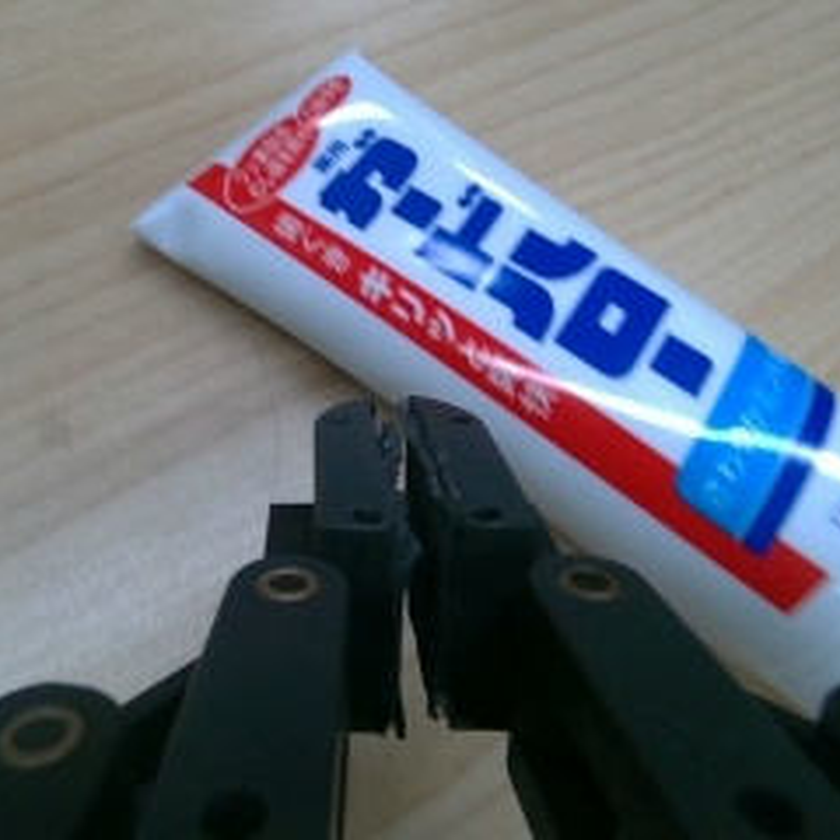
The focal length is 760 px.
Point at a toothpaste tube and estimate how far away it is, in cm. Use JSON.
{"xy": [838, 565], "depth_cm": 9.9}
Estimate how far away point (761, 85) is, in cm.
17.5
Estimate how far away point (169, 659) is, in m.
0.122
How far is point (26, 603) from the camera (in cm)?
12.4
